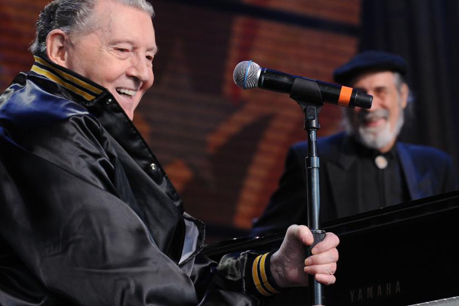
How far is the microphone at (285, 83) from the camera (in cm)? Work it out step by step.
Edges: (232, 72), (372, 97)
Real size across the line of sight ≈ 39.2 cm
Apparent size = √((372 - 232)² + (97 - 72)²) = 142 px
Focal length ≈ 1500 px
Depth = focal length · real size / apparent size = 1500 · 39.2 / 142 = 414.1 cm
